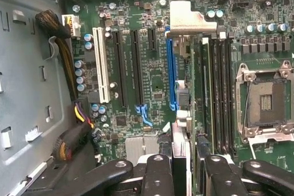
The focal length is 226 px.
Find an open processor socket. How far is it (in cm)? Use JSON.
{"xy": [265, 102], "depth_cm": 28.2}
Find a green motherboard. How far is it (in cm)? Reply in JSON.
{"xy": [147, 79], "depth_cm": 27.1}
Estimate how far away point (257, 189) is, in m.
0.09
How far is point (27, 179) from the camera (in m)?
0.17
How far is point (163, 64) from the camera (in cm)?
27.0
